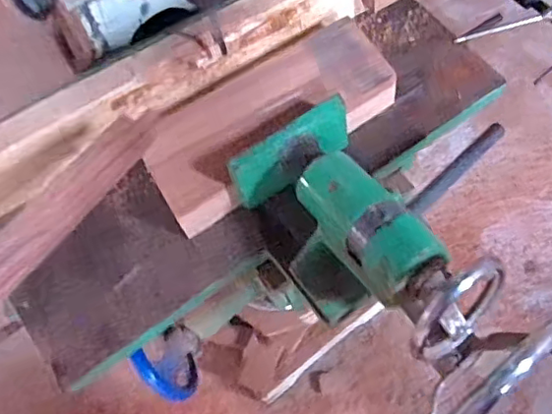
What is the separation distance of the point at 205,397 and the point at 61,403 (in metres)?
0.291

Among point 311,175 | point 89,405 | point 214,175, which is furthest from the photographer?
point 89,405

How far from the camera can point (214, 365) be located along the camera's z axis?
135.6 cm

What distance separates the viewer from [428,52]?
646mm

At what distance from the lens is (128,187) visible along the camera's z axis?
1.994 ft

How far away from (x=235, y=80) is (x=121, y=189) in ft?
0.504

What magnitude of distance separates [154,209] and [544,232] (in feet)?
3.757

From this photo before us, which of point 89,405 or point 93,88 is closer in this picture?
point 93,88

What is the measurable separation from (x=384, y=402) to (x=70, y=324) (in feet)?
2.934

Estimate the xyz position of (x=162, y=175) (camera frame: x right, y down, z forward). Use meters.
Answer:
(-0.095, -0.029, 0.557)

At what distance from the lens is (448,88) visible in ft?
2.055

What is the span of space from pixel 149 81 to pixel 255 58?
116 millimetres

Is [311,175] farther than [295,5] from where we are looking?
No

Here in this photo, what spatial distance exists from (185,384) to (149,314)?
19.0 cm

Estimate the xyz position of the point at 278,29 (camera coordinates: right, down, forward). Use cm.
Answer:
(0.7, -18.7, 62.9)

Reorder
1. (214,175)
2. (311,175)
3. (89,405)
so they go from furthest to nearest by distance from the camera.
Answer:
1. (89,405)
2. (214,175)
3. (311,175)

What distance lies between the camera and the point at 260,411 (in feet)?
4.356

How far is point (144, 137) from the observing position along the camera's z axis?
494 mm

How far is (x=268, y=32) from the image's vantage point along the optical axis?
622 millimetres

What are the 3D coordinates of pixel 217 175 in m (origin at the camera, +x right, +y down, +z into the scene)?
(-0.049, -0.029, 0.567)

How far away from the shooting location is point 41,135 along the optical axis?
0.562 meters

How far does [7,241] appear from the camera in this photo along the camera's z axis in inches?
17.71
